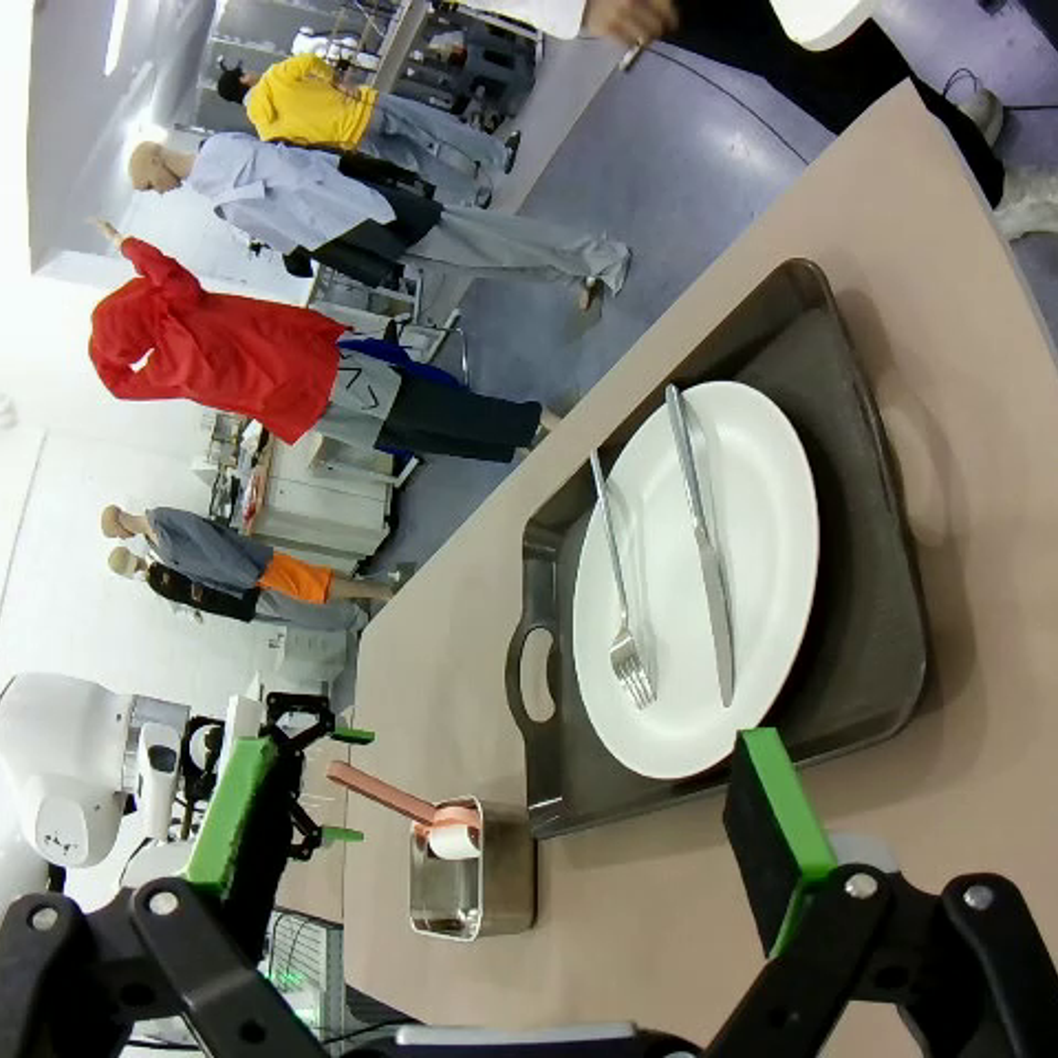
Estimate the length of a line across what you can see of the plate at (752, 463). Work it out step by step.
Actual span ≈ 25.2 cm
Edges: (663, 776), (728, 383)
Apparent span = sqrt((728 - 663)^2 + (776 - 383)^2) = 398 px
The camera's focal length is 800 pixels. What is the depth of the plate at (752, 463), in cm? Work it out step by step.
Depth = focal length * actual span / apparent span = 800 * 25.2 / 398 = 50.7 cm
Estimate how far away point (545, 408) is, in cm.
287.1
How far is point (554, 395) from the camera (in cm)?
291.1
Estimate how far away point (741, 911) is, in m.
0.419
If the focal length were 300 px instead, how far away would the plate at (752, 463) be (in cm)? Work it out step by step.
Depth = focal length * actual span / apparent span = 300 * 25.2 / 398 = 19.0 cm
